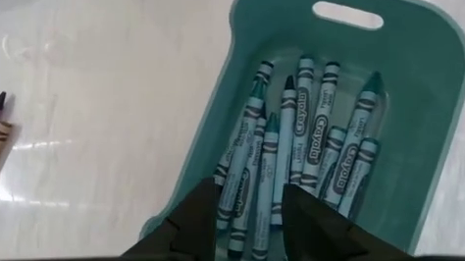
Would shifting the gripper to the left, as the camera sees it, shrink its sideways misalignment with the teal wax crayon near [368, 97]? -> No.
With the picture turned half a revolution, where would the teal wax crayon lie relative to the gripper, right or left? -> Left.
